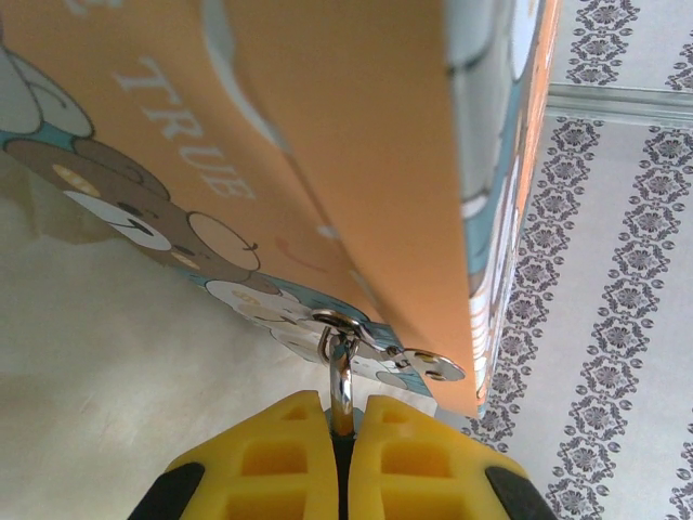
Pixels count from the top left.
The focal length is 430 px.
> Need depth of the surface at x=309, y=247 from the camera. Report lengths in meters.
Approximately 0.063 m
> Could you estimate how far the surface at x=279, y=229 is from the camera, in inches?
Approximately 2.4 in
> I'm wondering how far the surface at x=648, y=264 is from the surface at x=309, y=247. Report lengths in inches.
Approximately 28.3 in
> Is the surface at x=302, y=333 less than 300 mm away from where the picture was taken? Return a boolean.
True
